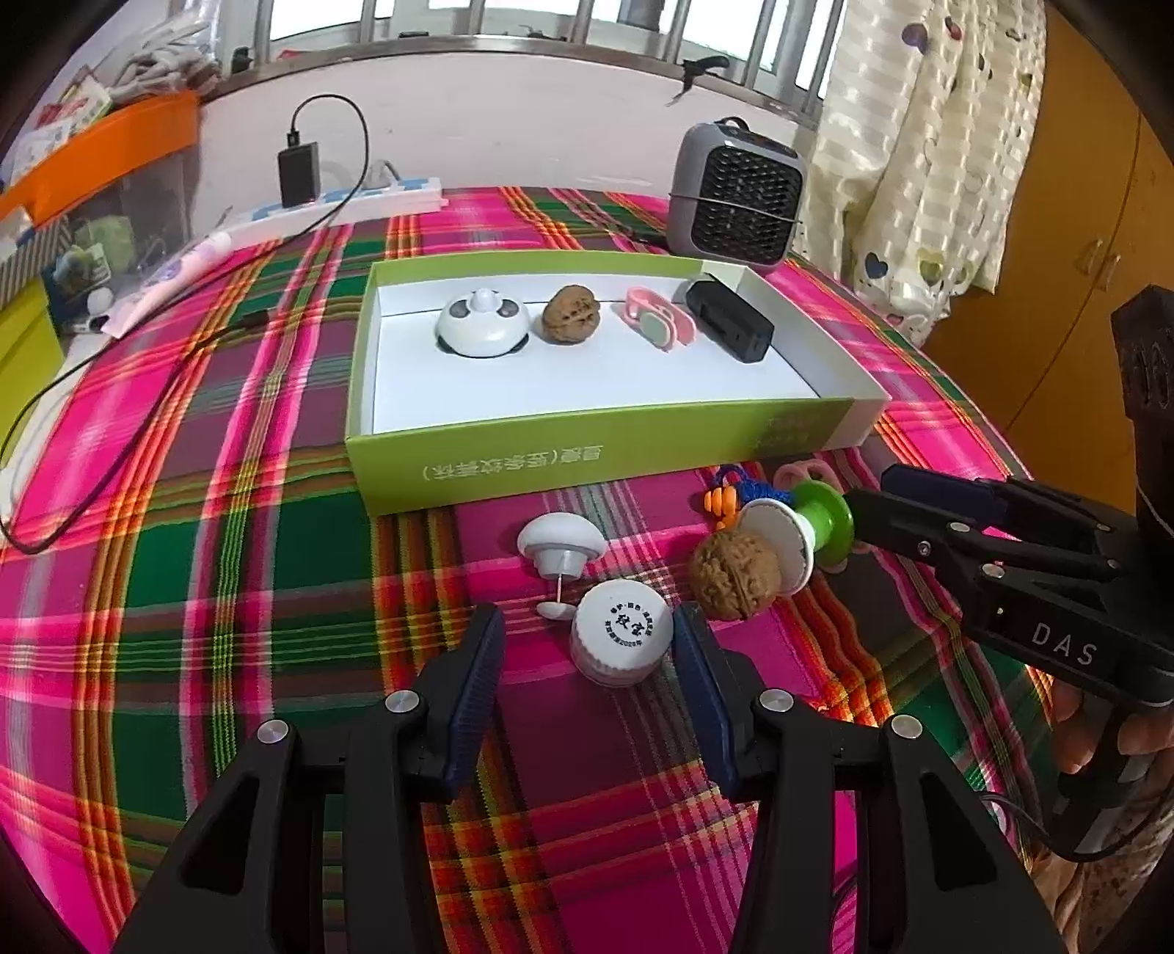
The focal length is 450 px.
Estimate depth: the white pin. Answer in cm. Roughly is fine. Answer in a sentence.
The estimated depth of the white pin from the camera is 13 cm.
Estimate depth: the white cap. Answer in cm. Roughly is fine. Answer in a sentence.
The estimated depth of the white cap from the camera is 11 cm.
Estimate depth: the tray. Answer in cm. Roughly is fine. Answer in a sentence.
The estimated depth of the tray from the camera is 15 cm.
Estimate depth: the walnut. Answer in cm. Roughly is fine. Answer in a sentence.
The estimated depth of the walnut from the camera is 13 cm.
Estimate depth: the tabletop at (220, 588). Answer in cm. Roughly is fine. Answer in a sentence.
The estimated depth of the tabletop from the camera is 11 cm.
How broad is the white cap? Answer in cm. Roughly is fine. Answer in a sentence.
The width across the white cap works out to 3 cm.
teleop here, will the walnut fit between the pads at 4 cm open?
yes
